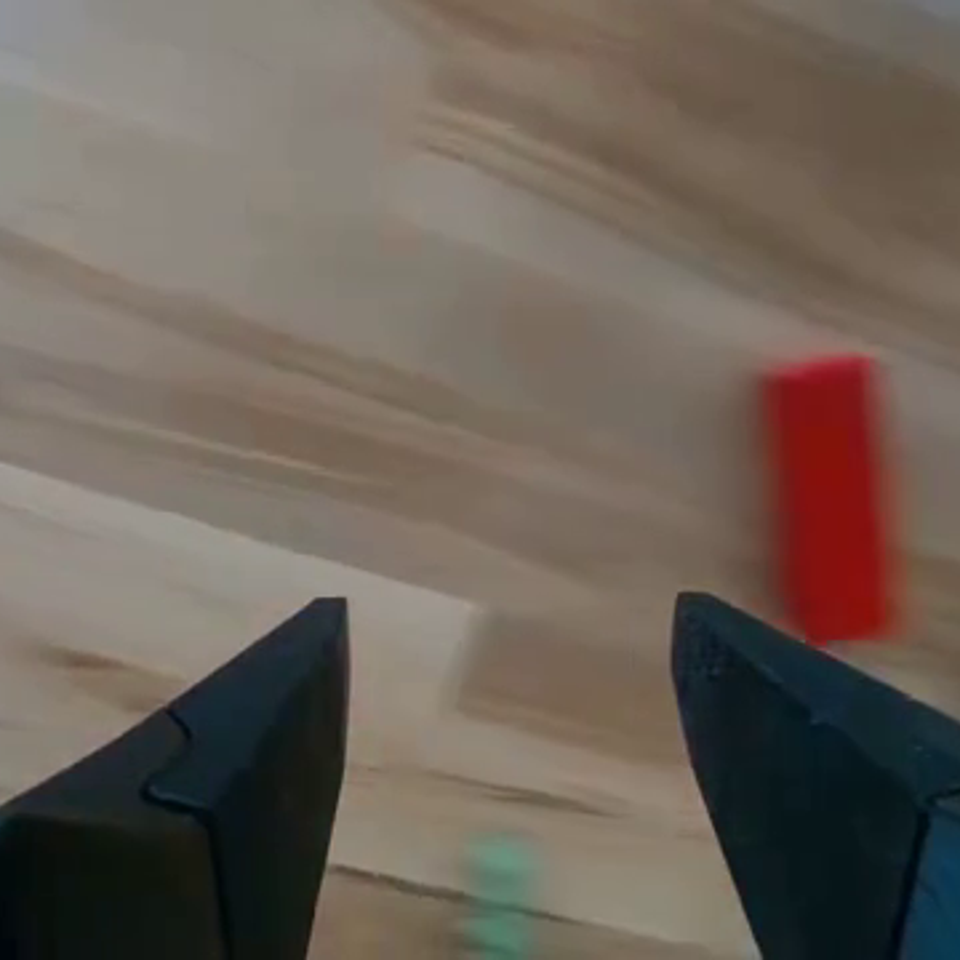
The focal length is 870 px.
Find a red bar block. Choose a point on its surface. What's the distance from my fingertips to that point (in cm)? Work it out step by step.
Where the fingertips would meet: pixel (522, 629), depth ≈ 10.9 cm
Red bar block: pixel (822, 390), depth ≈ 22.5 cm
Ahead = object depth - fingertip depth = 22.5 - 10.9 = 11.6 cm
Right of the fingertips ≈ 8.9 cm
Down from the fingertips ≈ -4.2 cm
Straight-line distance = √(ahead² + right² + down²) = √(11.6² + 8.9² + (-4.2)²) = 15.2 cm
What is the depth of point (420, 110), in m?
0.207
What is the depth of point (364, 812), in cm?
25.0
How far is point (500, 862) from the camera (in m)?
0.258
